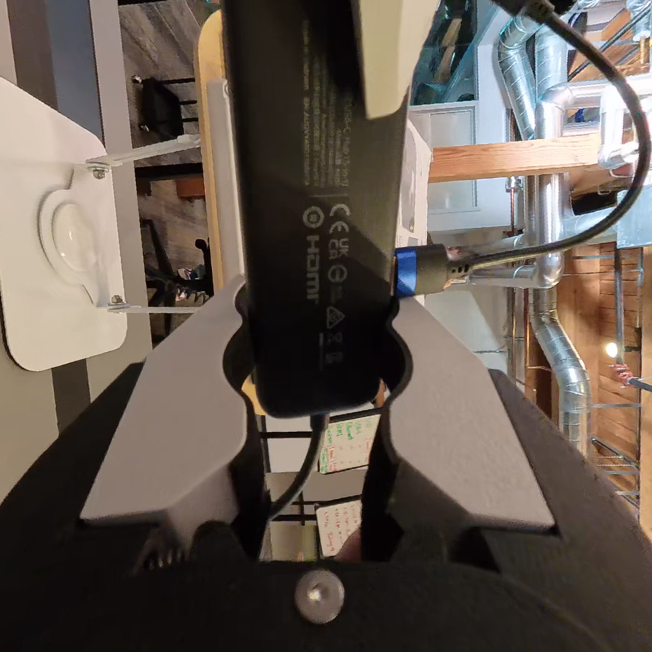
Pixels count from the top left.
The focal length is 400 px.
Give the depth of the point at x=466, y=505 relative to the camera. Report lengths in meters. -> 0.065 metres
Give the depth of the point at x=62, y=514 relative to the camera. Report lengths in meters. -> 0.062 metres
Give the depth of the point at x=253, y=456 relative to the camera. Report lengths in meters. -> 0.075 metres
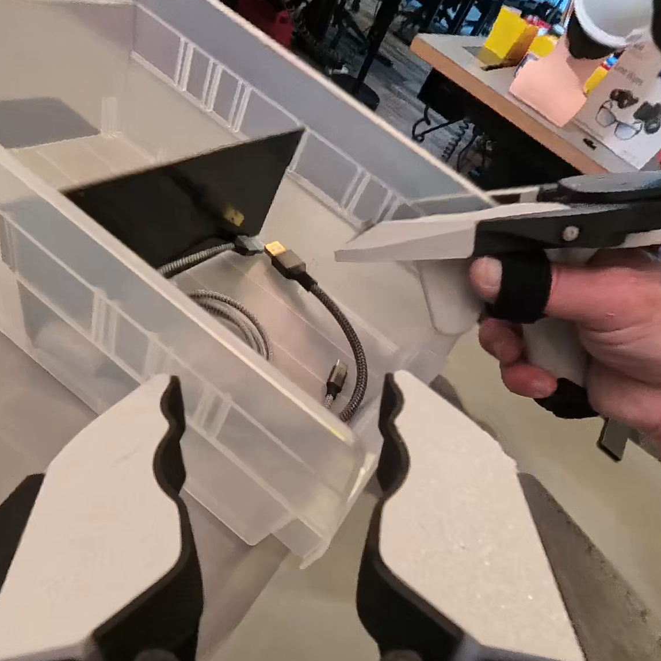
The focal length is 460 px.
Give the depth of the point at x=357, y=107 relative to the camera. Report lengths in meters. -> 0.294 metres
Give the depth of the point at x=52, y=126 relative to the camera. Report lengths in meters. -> 0.310 metres
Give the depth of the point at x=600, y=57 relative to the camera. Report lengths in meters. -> 1.286 metres
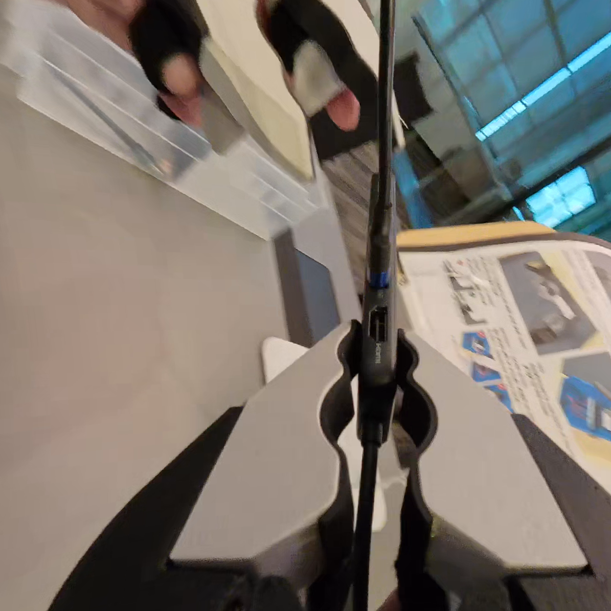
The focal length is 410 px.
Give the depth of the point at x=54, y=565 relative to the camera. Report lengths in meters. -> 0.255 metres
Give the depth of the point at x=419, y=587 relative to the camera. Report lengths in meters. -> 0.313 metres
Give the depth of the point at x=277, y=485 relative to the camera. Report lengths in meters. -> 0.073 metres
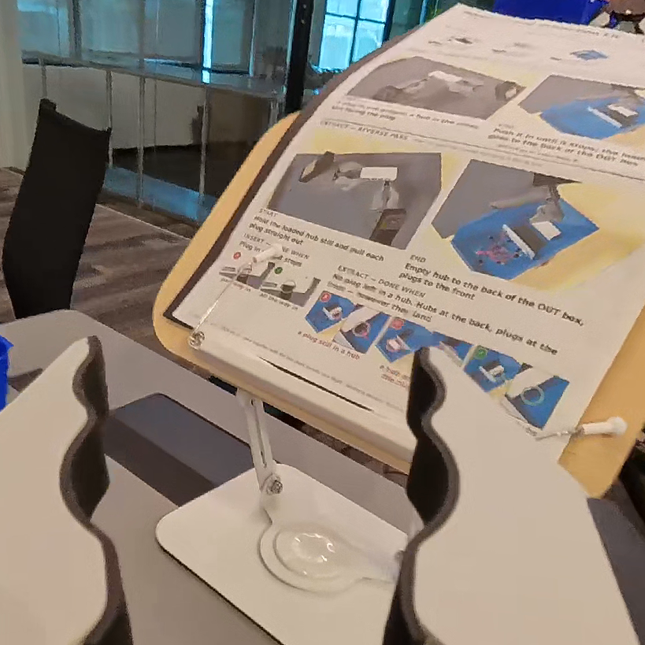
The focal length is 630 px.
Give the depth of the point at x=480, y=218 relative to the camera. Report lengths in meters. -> 0.436 metres
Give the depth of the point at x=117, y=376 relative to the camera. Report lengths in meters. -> 0.736 metres
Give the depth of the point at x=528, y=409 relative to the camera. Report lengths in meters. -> 0.360 metres
